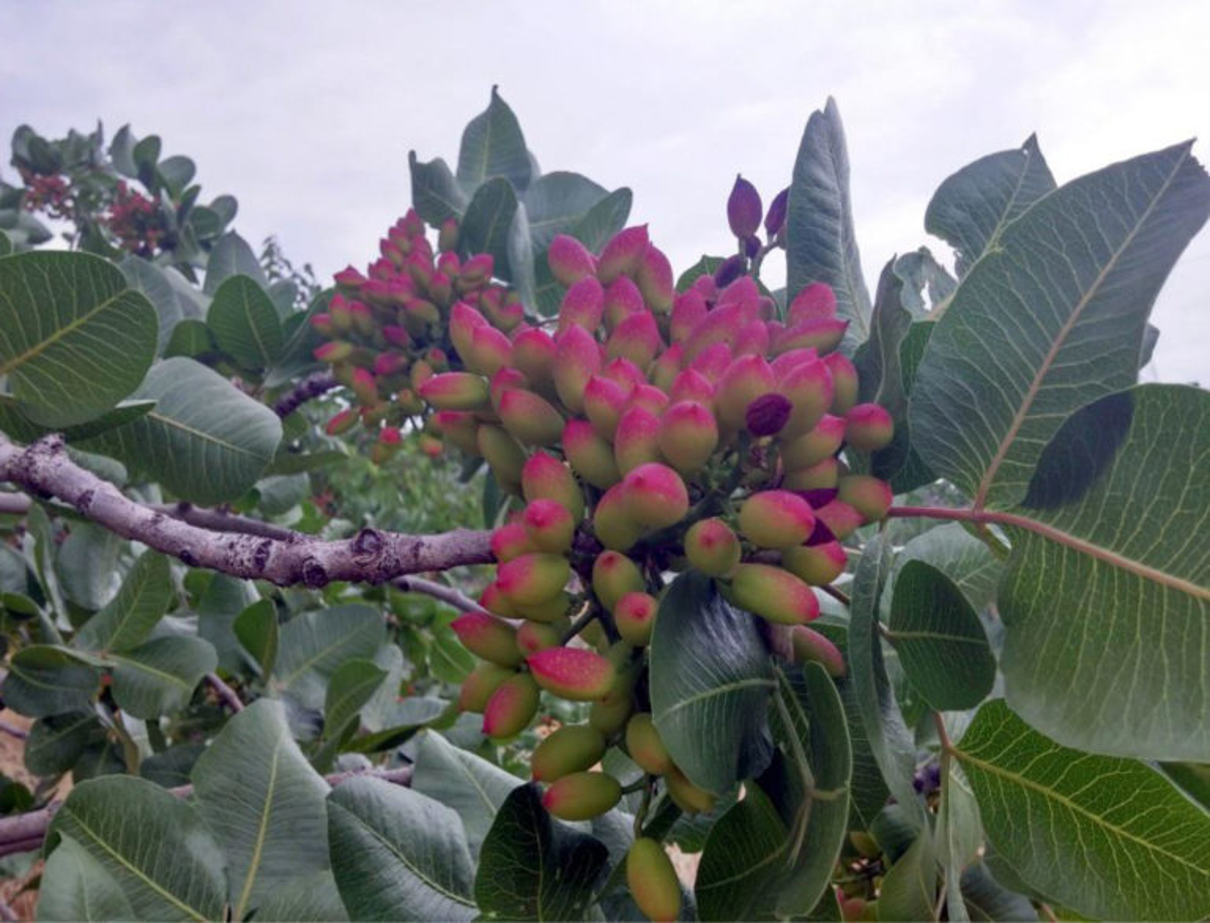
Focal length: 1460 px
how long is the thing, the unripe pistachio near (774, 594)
Approximately 2.2 cm
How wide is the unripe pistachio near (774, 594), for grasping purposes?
Approximately 1.2 cm
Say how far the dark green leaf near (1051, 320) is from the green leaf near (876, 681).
Approximately 9.5 cm
